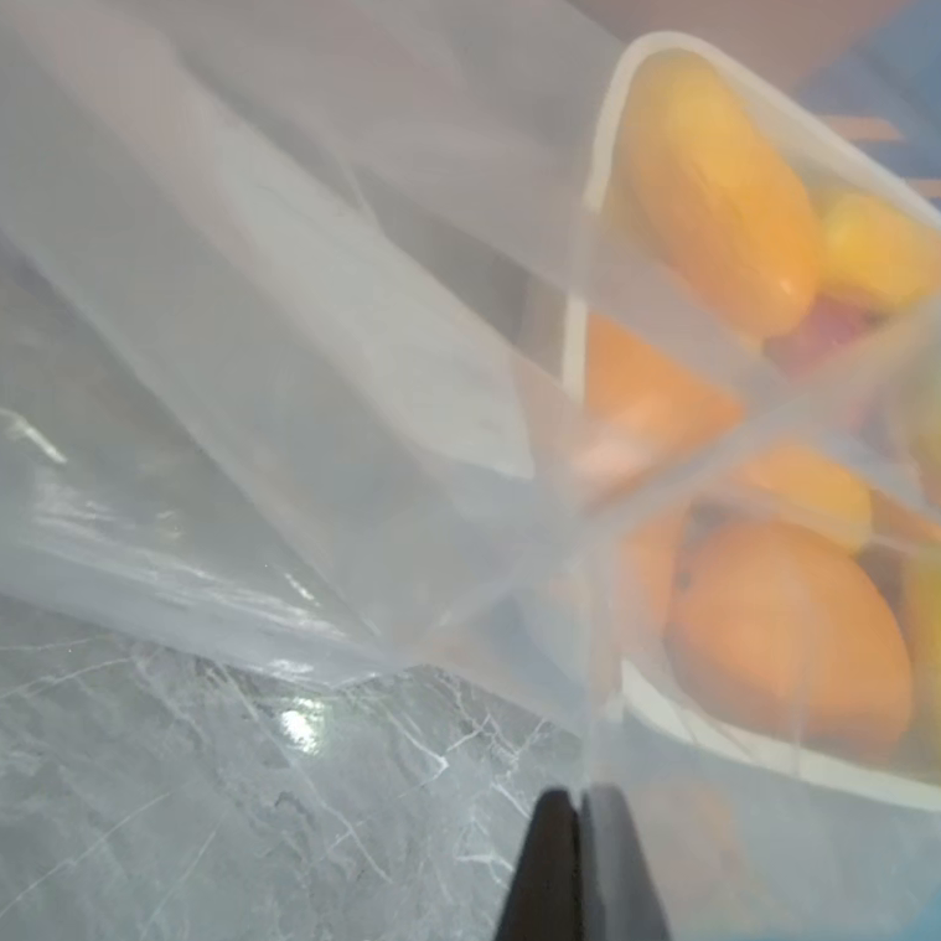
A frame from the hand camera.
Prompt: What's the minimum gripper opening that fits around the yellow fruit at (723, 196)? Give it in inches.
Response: I'd say 2.4 inches.

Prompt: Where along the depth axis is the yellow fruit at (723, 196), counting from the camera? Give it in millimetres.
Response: The camera is 319 millimetres from the yellow fruit at (723, 196).

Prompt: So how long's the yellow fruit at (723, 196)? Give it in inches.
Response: Roughly 4.4 inches at its longest.

